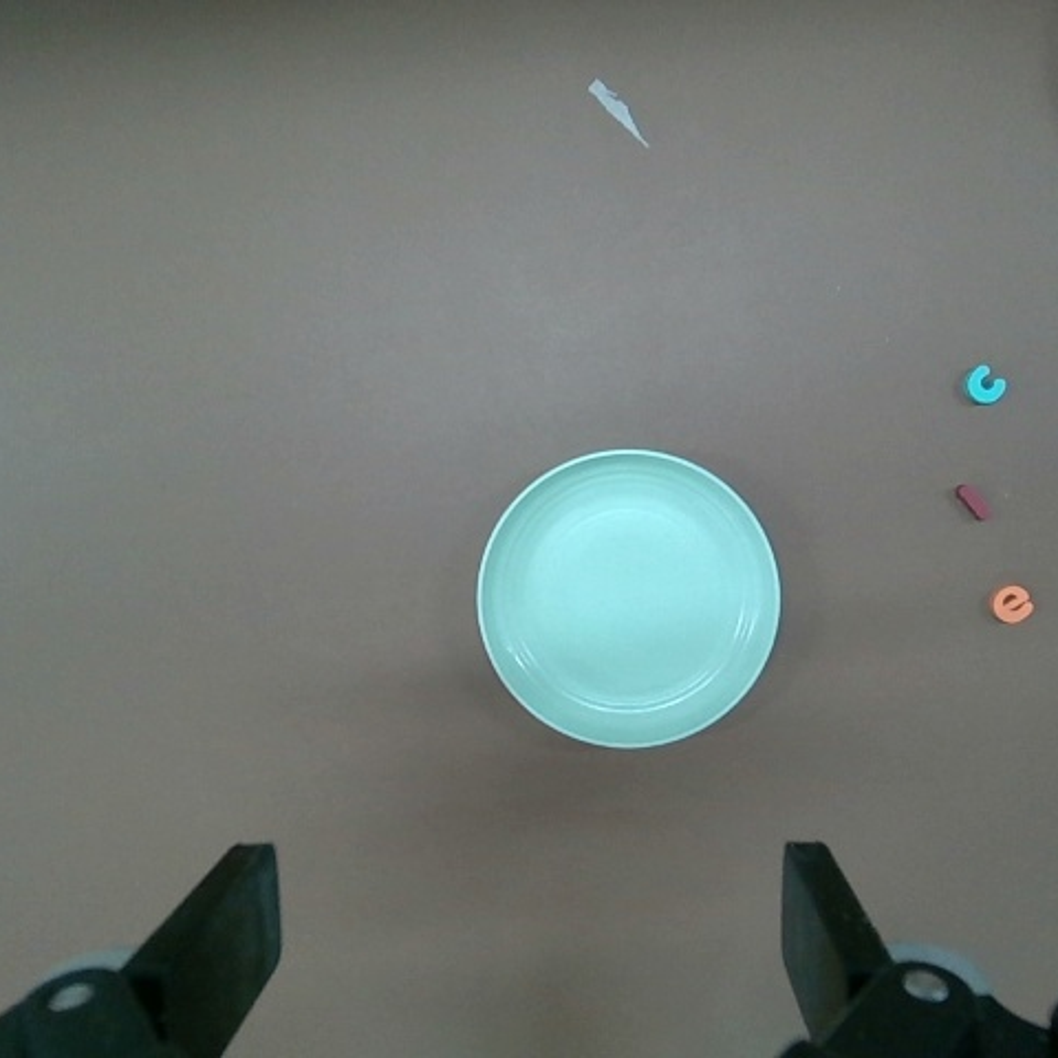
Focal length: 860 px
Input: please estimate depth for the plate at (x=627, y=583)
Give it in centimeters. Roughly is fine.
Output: 58 cm
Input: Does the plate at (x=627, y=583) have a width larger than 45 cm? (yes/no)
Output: No
